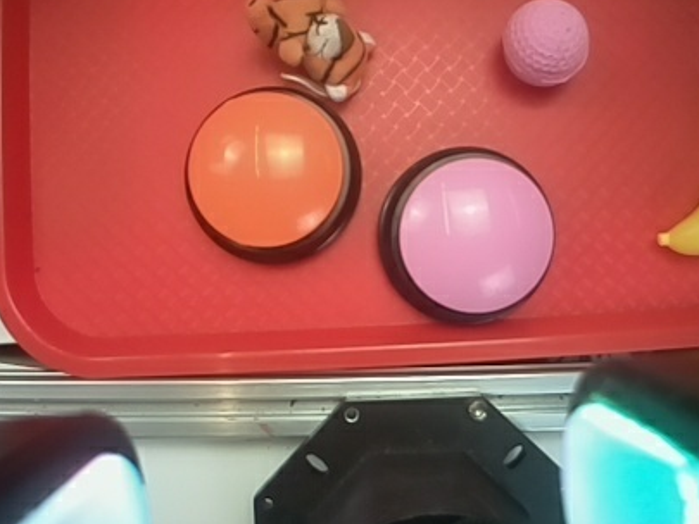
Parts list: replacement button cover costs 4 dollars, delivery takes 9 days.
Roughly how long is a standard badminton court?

About 13.4 metres

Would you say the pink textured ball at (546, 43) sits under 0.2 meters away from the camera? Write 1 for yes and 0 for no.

0

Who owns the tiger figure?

I can't tell from the photo.

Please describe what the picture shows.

A red tray holds two round dome-topped buttons, one orange and one pink, along with a tiger figure, a pink dimpled ball and part of a yellow object, with black gripper parts at the bottom.

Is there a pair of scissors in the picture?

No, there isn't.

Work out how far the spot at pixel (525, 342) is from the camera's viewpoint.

0.279 meters

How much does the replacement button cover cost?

4 dollars

